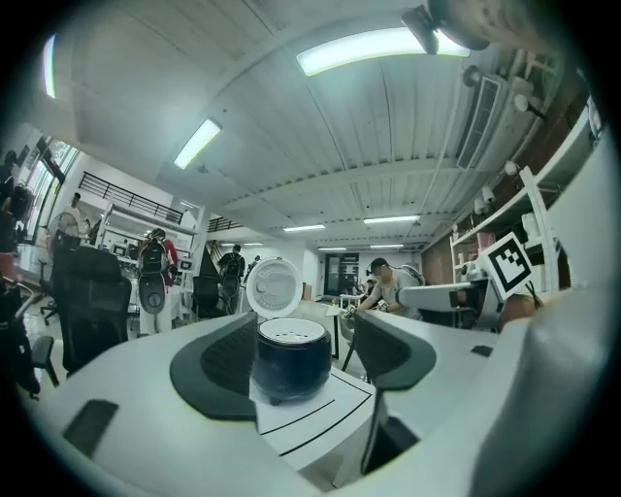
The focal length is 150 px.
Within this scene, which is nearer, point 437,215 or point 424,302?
point 424,302

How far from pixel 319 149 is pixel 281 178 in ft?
3.144

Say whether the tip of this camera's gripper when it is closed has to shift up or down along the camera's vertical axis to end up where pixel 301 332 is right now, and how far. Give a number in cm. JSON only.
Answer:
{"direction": "down", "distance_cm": 24.8}

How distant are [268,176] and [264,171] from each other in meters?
0.143

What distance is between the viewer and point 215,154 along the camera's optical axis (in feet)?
6.229

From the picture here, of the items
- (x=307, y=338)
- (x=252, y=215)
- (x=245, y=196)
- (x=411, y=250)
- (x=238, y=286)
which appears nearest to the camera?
(x=307, y=338)

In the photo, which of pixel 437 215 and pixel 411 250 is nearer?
pixel 437 215

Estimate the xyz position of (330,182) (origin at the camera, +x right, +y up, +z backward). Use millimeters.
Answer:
(375, 1025, -2313)

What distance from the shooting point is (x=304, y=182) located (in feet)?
8.321

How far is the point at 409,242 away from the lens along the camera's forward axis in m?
4.628

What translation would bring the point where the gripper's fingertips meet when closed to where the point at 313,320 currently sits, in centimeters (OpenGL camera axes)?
(6.1, -83.8, -145.5)

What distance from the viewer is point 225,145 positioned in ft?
5.670

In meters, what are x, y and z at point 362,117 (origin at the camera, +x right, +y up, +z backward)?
(0.613, 1.413, -1.286)

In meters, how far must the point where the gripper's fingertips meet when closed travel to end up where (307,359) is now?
0.351

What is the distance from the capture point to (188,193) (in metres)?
2.807

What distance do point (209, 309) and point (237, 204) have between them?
2.483 meters

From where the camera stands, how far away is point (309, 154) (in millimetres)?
1960

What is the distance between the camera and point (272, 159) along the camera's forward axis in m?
2.084

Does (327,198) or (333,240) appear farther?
(333,240)

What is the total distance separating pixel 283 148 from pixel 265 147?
267mm

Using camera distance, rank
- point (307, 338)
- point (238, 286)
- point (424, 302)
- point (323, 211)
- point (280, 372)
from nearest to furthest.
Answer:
1. point (424, 302)
2. point (280, 372)
3. point (307, 338)
4. point (238, 286)
5. point (323, 211)

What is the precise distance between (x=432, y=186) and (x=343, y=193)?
5.357 feet

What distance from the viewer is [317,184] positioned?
241.9 cm

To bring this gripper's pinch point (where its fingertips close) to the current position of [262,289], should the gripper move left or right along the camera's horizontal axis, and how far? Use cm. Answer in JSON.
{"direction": "left", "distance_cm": 19.2}

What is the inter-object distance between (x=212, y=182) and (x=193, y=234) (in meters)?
1.285

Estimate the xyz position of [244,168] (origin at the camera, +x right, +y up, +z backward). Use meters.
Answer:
(-1.112, 1.311, -2.271)

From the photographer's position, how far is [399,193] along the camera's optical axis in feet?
8.499
